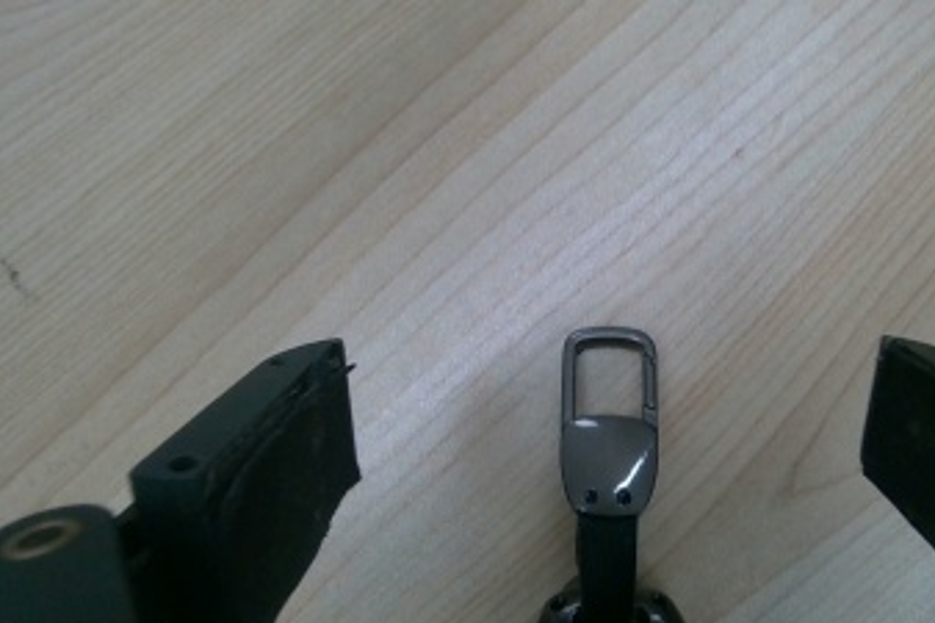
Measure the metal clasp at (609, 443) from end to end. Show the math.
Real span ≈ 4.3 cm
Edge pixels: (609, 328), (609, 516)
Span in the image = 516 - 328 = 188 px
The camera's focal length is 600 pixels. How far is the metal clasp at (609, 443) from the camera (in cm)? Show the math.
Depth = focal length · real span / span in the image = 600 · 4.3 / 188 = 13.7 cm
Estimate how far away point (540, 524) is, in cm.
14.2
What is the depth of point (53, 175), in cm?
16.0
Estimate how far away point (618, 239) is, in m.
0.146
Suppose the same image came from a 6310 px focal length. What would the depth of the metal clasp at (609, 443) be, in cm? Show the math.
Depth = focal length · real span / span in the image = 6310 · 4.3 / 188 = 144.3 cm
